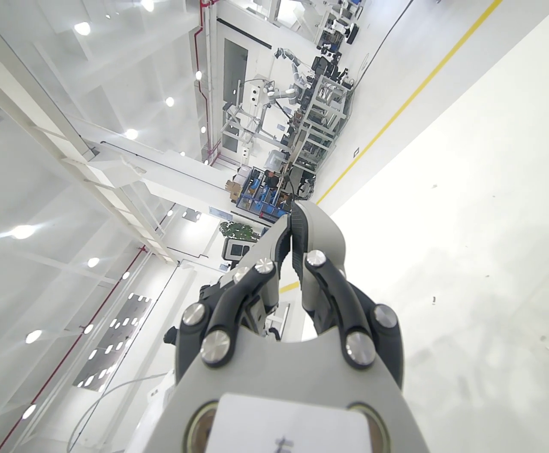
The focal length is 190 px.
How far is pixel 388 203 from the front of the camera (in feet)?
1.569

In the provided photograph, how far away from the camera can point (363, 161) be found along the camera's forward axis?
93.83 inches

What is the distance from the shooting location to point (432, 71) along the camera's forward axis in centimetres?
172.0

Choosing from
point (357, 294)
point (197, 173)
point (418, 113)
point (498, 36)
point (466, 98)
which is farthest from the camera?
point (197, 173)

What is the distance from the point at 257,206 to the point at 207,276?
3.780 metres

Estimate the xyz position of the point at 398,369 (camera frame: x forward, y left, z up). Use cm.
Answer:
(6.0, -3.4, -4.9)

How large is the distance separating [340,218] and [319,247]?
2.067 ft

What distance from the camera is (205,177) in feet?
15.001

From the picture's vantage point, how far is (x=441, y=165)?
1.207 feet

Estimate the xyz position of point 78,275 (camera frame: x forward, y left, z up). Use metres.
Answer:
(4.572, 5.086, -1.513)

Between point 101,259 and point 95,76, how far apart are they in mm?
4477

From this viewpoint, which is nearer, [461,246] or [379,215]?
[461,246]

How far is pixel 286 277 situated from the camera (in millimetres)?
3433

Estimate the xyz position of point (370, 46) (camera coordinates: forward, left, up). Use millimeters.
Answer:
(3860, -1608, 3325)

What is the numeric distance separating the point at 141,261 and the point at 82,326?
77.94 inches

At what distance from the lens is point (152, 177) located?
163.42 inches

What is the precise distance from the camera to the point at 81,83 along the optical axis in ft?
9.432

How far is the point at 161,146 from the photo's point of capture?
501.8 cm

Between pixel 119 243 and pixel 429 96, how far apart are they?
295.56 inches

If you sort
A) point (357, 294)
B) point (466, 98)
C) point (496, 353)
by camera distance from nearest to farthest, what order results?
1. point (357, 294)
2. point (496, 353)
3. point (466, 98)

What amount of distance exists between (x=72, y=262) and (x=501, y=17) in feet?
24.883

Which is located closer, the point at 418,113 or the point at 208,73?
the point at 418,113

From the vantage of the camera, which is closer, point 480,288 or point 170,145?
point 480,288
